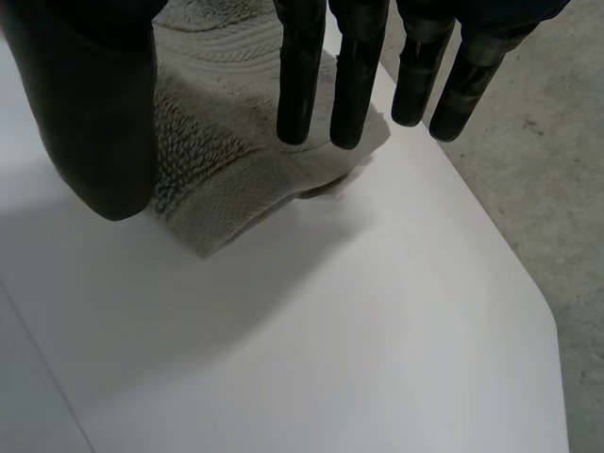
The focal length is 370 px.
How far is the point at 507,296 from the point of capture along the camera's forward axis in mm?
382

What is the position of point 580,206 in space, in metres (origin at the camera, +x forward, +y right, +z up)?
(0.476, 0.365, 0.022)

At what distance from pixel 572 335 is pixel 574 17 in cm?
41.3

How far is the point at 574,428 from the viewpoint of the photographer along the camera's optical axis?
548 millimetres

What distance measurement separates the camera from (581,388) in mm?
529

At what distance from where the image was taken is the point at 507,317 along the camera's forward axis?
348mm

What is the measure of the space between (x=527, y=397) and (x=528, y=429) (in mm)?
31

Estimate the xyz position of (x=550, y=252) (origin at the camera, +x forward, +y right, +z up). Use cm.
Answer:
(50.6, 34.6, -4.0)

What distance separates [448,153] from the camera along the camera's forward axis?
1.775ft

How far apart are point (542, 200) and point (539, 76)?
0.523 ft

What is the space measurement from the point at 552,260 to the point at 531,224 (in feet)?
0.19

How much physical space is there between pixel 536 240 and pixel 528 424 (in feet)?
1.04

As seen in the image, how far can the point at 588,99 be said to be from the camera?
0.45 metres

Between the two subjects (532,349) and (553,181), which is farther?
(553,181)

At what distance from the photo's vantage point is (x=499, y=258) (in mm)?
449

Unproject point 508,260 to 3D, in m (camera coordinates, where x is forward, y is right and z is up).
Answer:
(0.475, 0.269, -0.047)

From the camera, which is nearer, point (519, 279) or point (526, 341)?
point (526, 341)

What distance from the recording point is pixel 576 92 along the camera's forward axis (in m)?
0.45

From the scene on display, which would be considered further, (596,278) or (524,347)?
(596,278)

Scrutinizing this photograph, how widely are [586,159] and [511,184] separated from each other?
8.8 cm

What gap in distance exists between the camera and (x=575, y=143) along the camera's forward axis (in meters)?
0.46
